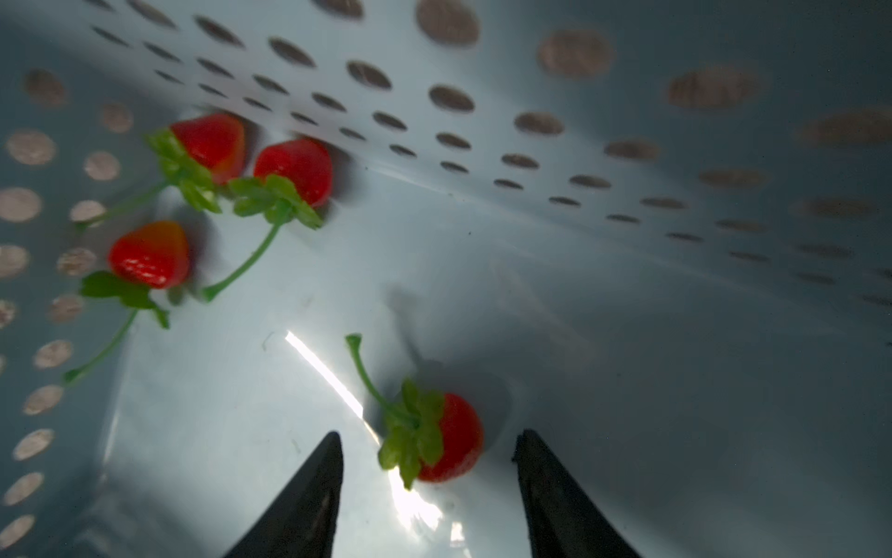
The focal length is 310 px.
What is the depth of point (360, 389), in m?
0.110
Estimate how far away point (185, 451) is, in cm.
11.8
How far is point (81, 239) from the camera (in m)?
0.101
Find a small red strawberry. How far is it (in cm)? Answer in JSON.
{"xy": [289, 187], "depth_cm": 8.9}
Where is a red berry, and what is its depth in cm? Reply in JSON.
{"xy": [150, 254], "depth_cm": 10.3}
